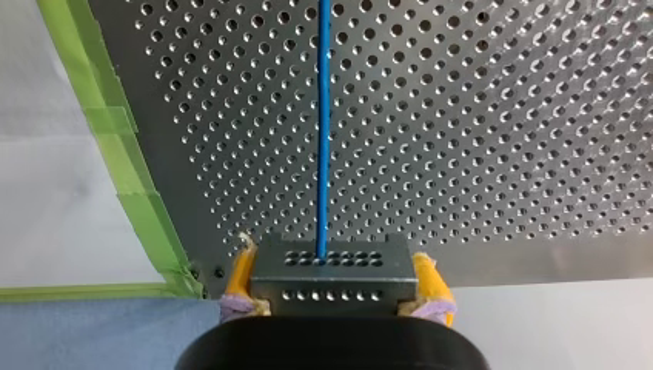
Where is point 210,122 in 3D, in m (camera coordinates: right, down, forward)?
(-0.101, -0.065, 0.397)

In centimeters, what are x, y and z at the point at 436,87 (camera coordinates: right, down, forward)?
(8.4, -8.6, 36.2)

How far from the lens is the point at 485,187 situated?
0.414 m

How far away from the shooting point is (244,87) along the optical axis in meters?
0.375

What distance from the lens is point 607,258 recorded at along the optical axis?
453 millimetres

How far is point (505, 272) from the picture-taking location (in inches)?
18.72

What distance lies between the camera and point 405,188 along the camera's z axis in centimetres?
42.4

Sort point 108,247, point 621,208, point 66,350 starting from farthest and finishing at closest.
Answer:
point 66,350
point 108,247
point 621,208

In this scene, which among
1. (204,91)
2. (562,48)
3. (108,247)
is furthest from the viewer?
(108,247)

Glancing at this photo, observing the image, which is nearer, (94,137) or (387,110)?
(387,110)

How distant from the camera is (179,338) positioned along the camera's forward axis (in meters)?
0.631

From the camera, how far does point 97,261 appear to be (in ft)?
1.714

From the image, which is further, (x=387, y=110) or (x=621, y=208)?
(x=621, y=208)

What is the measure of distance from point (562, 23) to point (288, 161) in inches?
9.32

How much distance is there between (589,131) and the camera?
374 mm

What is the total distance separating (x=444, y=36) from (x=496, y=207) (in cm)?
16.8

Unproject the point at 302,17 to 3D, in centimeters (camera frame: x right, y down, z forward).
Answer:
(-1.9, -13.1, 33.9)

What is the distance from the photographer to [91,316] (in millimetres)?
615

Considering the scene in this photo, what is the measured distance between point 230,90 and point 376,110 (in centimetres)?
12.0

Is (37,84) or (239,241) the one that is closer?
(37,84)

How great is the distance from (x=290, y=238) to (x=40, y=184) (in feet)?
0.831

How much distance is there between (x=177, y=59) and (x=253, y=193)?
137mm

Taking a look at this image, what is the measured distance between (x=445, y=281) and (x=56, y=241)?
42.4 centimetres
